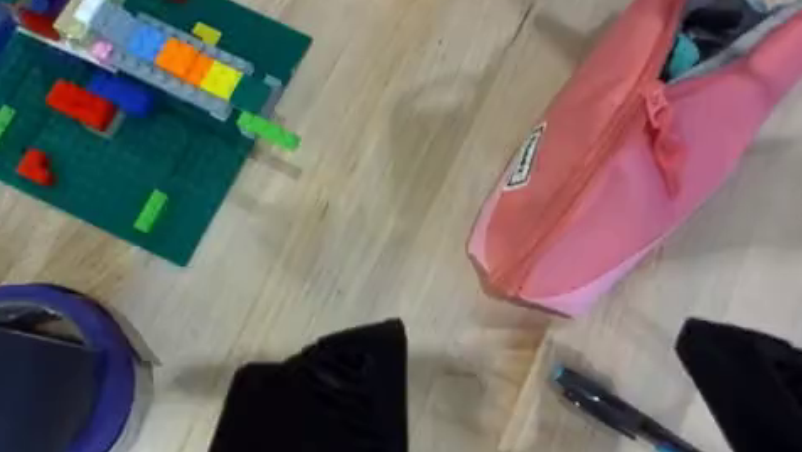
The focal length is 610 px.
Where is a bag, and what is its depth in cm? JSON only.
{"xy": [629, 171], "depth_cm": 28.7}
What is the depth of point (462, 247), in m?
0.359
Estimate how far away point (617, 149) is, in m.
0.281
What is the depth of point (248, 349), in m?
0.341
